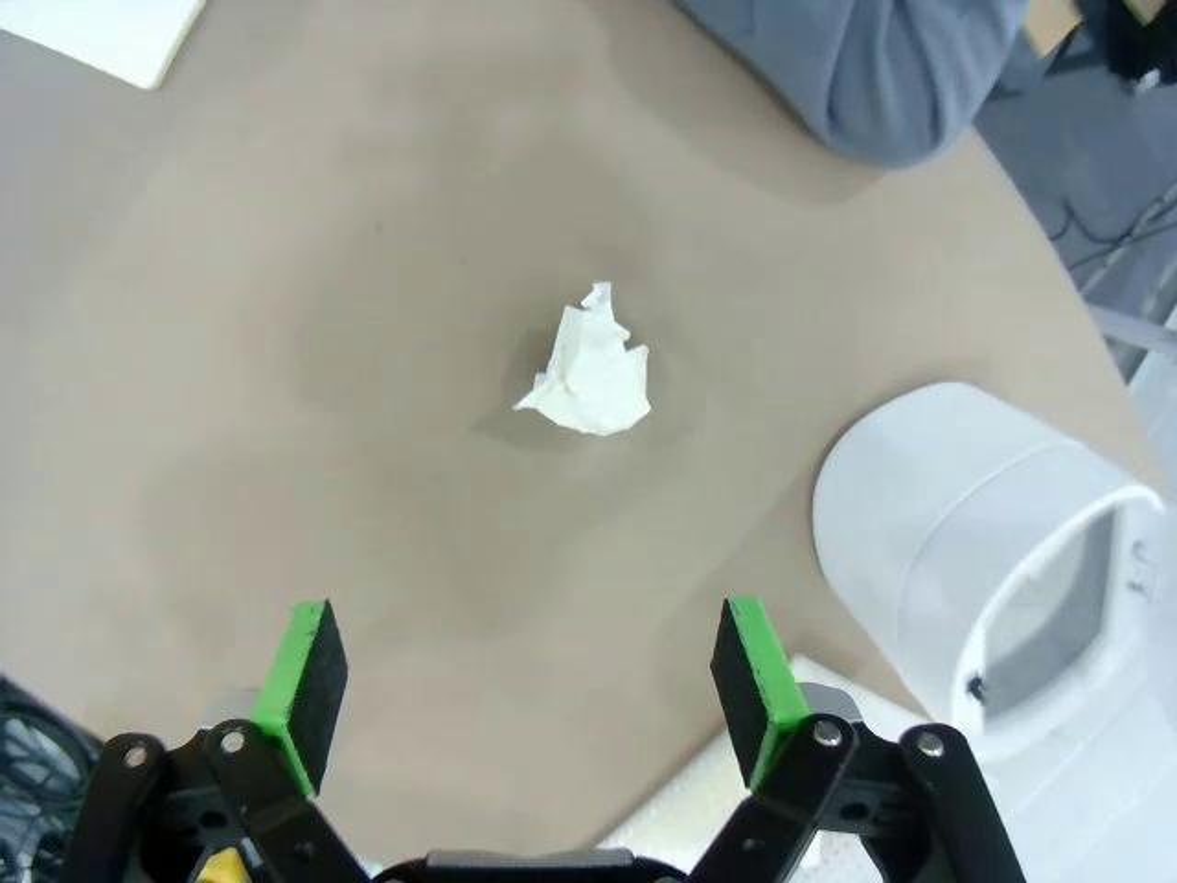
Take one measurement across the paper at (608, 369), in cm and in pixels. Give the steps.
Actual span ≈ 4.0 cm
Endpoints: (554, 342), (644, 388)
Apparent span = √((644 - 554)² + (388 - 342)²) = 101 px
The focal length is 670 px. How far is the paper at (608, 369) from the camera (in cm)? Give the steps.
Distance from the camera = focal length · actual span / apparent span = 670 · 4.0 / 101 = 26.5 cm
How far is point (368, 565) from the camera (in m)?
0.311
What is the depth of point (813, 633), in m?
0.378
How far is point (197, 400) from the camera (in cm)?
26.4
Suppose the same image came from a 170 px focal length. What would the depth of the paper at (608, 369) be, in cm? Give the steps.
Distance from the camera = focal length · actual span / apparent span = 170 · 4.0 / 101 = 6.7 cm
